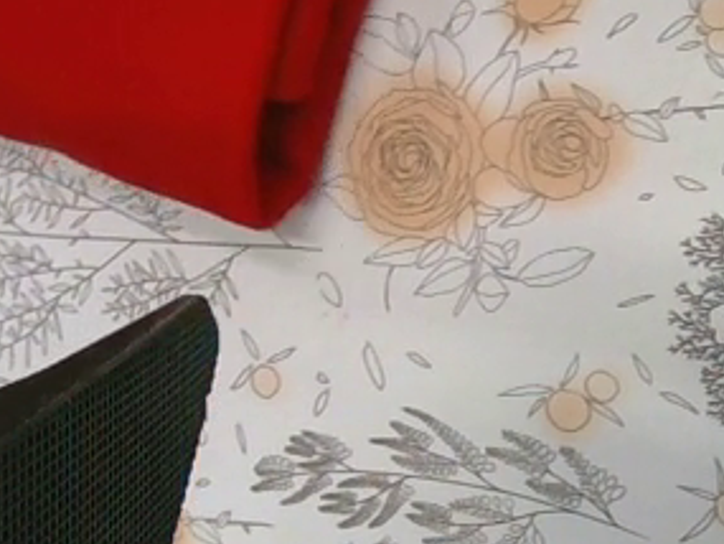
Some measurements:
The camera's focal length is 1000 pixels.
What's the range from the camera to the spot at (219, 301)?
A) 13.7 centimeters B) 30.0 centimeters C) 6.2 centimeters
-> B
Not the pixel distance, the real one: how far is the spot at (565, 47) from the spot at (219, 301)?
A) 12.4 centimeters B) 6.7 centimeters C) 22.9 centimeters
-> A
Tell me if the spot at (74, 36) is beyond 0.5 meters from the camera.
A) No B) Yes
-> A
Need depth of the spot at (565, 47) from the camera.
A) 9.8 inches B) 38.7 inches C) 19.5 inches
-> A
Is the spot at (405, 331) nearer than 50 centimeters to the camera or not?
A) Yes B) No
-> A
